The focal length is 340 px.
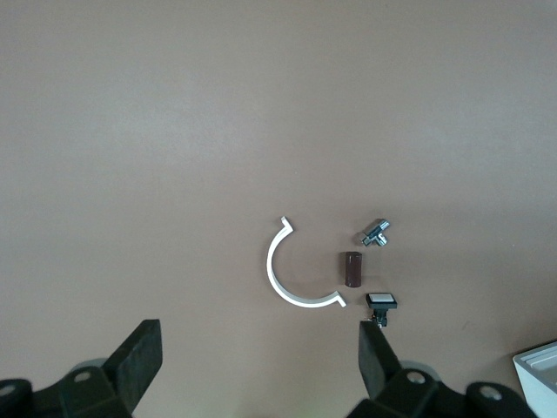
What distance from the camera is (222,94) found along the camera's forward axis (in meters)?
0.59

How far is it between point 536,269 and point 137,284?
2.491 ft

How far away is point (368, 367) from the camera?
138 millimetres

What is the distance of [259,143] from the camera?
605 mm

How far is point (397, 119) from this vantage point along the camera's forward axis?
1.957ft

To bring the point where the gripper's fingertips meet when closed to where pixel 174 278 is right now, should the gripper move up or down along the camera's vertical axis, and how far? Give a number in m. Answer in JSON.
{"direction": "down", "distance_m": 0.062}

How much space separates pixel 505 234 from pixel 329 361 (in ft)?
1.35

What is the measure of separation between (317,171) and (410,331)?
0.36m

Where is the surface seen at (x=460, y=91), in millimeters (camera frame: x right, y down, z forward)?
(316, -213, 589)

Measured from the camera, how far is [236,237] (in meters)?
0.63

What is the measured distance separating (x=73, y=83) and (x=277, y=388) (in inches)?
27.13

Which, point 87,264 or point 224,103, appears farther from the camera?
point 87,264

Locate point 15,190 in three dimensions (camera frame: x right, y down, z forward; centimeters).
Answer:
(-49.4, -4.2, 62.0)

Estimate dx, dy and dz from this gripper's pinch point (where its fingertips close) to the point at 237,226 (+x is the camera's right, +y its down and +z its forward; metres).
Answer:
(-0.071, -0.036, 0.462)

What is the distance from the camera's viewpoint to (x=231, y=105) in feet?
1.96

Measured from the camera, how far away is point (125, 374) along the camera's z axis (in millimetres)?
117

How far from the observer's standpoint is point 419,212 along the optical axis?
61.9 cm

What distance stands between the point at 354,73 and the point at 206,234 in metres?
0.39

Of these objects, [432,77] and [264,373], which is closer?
[432,77]

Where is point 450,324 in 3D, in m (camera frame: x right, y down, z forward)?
(0.328, 0.217, 0.650)

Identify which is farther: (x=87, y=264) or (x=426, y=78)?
(x=87, y=264)

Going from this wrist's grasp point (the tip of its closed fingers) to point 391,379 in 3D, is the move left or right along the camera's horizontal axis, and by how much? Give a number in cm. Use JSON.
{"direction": "right", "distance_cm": 4.7}

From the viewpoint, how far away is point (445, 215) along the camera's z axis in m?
0.62

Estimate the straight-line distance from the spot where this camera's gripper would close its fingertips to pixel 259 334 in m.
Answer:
0.52

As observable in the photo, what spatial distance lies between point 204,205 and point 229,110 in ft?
0.58
